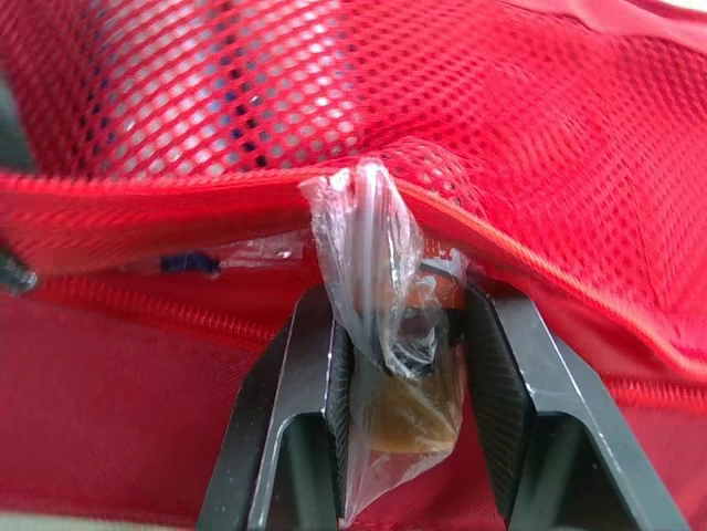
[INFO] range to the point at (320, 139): 10 cm
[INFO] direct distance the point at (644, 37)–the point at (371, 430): 17 cm
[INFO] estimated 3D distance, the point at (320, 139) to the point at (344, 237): 5 cm
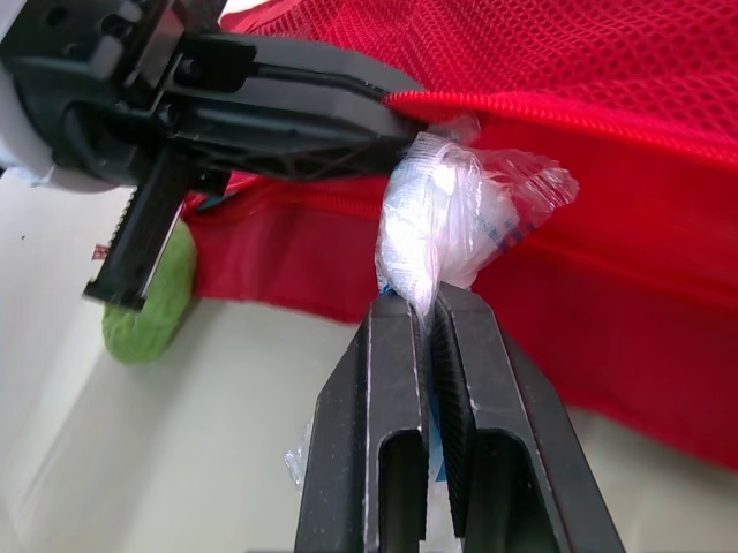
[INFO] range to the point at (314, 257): 19 cm
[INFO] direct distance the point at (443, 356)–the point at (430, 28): 14 cm
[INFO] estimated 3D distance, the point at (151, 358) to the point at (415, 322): 20 cm
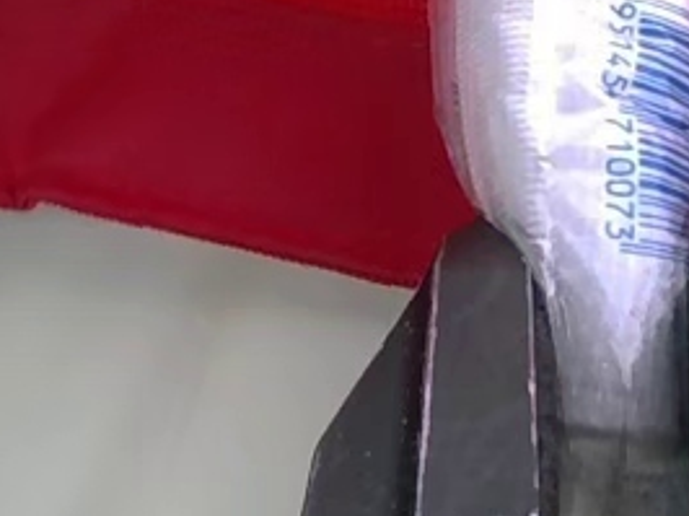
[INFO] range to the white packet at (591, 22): 8 cm
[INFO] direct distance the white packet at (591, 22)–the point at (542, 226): 2 cm
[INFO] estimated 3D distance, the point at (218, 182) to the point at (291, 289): 2 cm
